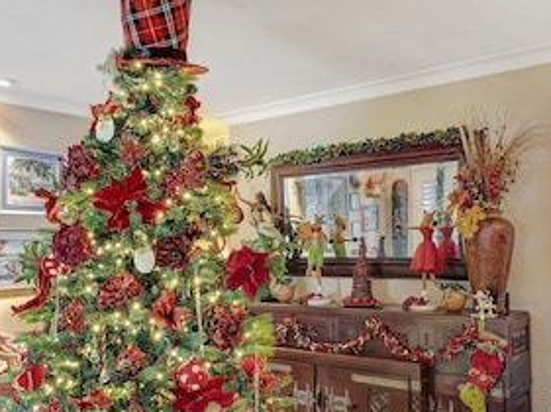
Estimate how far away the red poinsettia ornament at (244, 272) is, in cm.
215.2
